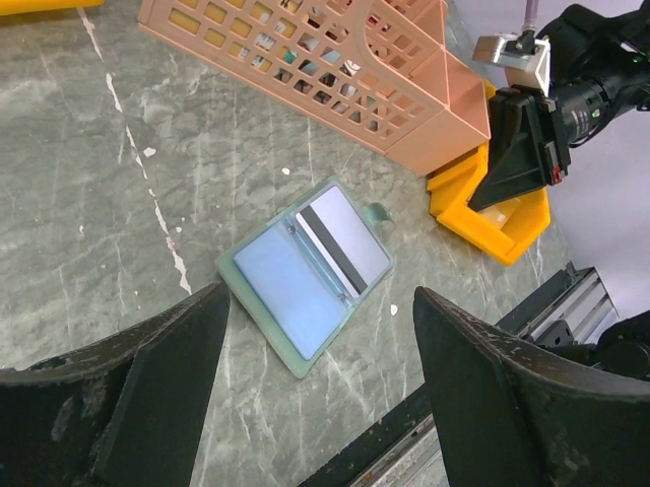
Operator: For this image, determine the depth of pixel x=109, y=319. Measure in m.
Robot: 0.235
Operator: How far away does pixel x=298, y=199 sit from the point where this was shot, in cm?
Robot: 34.5
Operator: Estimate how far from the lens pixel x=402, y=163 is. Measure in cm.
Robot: 44.3
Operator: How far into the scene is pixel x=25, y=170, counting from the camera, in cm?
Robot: 23.3
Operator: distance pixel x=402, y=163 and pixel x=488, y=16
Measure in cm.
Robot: 42.9
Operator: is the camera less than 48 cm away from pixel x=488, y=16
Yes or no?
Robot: No
